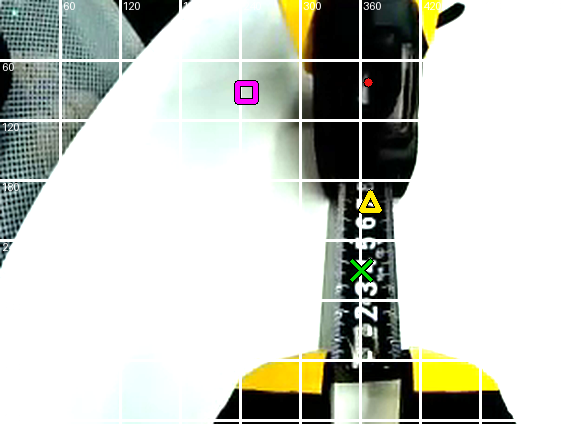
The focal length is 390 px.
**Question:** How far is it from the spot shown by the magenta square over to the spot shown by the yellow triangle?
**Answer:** Straight line: 129 mm.

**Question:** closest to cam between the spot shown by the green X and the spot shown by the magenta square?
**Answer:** The spot shown by the green X, by the look of it.

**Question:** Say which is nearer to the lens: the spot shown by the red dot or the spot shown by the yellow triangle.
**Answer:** The spot shown by the red dot is the nearer one.

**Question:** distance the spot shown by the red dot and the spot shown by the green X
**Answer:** Estimated: 71 mm.

